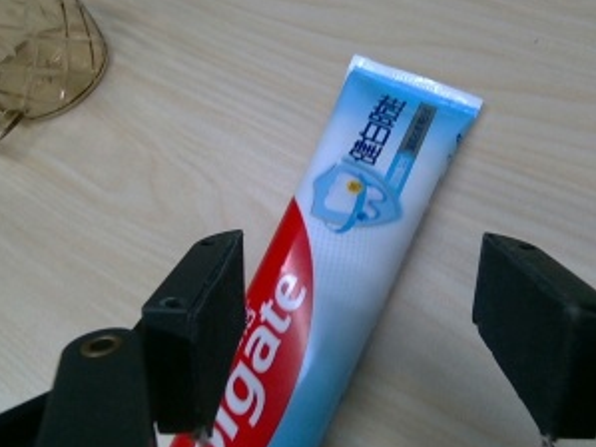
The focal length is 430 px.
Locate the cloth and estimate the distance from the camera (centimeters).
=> I can't spot any cloth.
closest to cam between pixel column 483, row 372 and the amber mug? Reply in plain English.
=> That would be pixel column 483, row 372.
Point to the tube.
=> column 349, row 260
